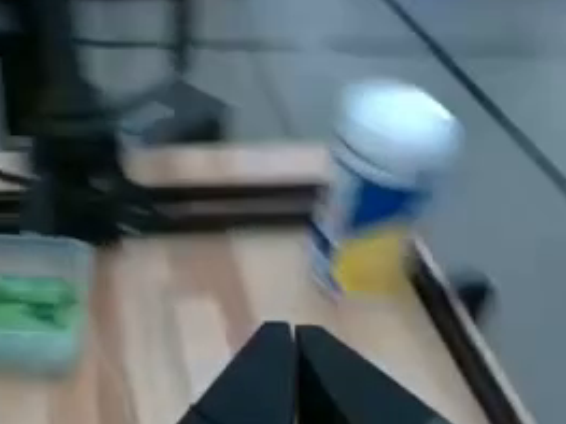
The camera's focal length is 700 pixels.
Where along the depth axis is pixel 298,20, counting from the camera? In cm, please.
354.3 centimeters
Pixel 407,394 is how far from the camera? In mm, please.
78 millimeters
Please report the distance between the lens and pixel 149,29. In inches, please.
118.0 inches
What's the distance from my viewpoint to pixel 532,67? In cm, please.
351.7 centimeters
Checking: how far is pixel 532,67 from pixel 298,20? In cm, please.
117.1 centimeters
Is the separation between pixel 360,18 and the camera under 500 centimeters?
Yes
